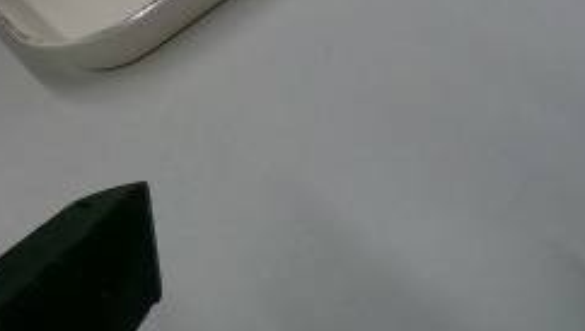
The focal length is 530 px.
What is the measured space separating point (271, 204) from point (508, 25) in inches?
3.59

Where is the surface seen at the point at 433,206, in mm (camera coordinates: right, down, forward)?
(35, 10, 126)

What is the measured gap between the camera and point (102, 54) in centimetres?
17.9

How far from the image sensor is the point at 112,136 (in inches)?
6.67

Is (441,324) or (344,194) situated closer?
(441,324)

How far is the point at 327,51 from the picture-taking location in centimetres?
16.8

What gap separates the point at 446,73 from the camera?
150 mm

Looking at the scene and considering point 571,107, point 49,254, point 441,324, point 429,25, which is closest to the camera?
point 49,254

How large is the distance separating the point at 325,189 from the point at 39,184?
0.09 m

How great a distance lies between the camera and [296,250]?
129mm

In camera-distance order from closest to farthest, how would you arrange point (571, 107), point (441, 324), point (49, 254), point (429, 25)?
point (49, 254) → point (441, 324) → point (571, 107) → point (429, 25)

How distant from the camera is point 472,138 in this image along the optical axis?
5.30 inches

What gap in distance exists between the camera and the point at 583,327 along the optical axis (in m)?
0.10

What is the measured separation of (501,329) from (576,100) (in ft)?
0.22

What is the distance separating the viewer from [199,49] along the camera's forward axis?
184 millimetres

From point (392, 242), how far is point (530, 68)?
0.07m

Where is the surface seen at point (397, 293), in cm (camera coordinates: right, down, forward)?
(2.4, 2.9, 11.6)

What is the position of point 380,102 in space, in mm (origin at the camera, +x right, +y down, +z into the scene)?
(26, -18, 150)

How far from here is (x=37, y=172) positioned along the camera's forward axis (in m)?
0.17

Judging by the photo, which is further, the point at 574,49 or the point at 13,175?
the point at 13,175

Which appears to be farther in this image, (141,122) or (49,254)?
(141,122)

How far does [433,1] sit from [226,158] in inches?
3.38

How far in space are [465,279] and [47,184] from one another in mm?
122
